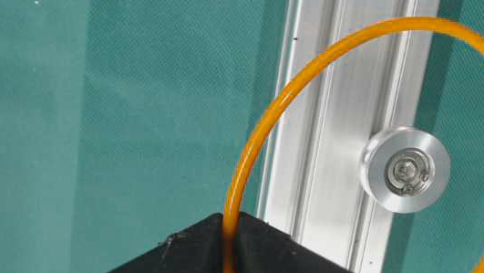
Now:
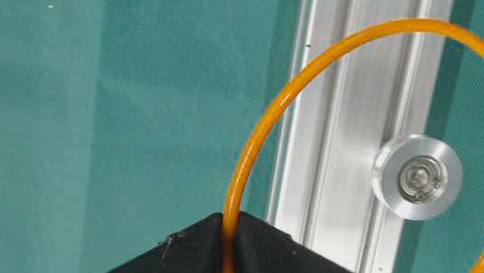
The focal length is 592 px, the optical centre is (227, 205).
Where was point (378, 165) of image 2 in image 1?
[365, 158]
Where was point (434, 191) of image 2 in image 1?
[422, 183]
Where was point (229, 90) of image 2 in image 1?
[217, 85]
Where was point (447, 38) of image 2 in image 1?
[437, 32]
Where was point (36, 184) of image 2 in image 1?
[24, 182]
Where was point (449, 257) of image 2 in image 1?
[441, 250]
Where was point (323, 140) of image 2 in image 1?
[311, 133]
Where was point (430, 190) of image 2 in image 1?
[418, 182]
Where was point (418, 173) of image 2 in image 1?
[406, 165]
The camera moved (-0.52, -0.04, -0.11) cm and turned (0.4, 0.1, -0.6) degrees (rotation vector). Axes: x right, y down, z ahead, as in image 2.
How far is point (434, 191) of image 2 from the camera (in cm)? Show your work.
Match in image 1: (422, 183)
Lens distortion: small
Without the rotation = (422, 183) rotated by (-0.4, -0.1, 0.6) degrees = (421, 189)
Parallax in x = 421 − 434 = -13 px
Pixels from centre = 421 − 227 = 194 px
Depth = (focal length × move right − pixels from centre × move ahead) / parallax = (592 × (-0.52) − 194 × (-0.11)) / (-13) = (-307.84 − (-21.34)) / (-13) = -286.5 / (-13) = 22.0 cm
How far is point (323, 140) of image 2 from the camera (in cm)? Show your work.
Match in image 1: (311, 133)
Lens distortion: small
Without the rotation = (311, 133) rotated by (-0.4, -0.1, 0.6) degrees = (311, 138)
Parallax in x = 311 − 323 = -12 px
Pixels from centre = 311 − 227 = 84 px
Depth = (focal length × move right − pixels from centre × move ahead) / parallax = (592 × (-0.52) − 84 × (-0.11)) / (-12) = (-307.84 − (-9.24)) / (-12) = -298.6 / (-12) = 24.9 cm
